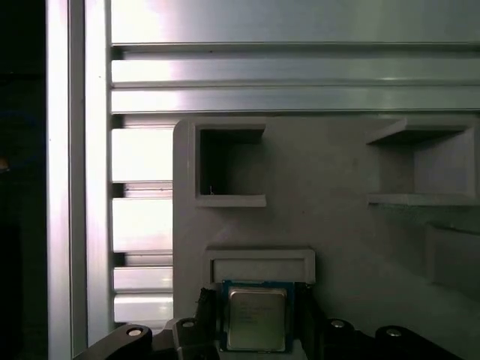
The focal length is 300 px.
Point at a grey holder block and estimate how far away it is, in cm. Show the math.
Pixel: (292, 265)
Edge pixels: (203, 267), (314, 267)
Size in the image = 314 - 203 = 111 px
True size ≈ 5.8 cm
Depth = focal length × true size / size in the image = 300 × 5.8 / 111 = 15.7 cm
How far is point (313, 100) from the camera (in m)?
0.174
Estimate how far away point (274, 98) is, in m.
0.174
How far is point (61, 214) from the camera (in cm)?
17.0
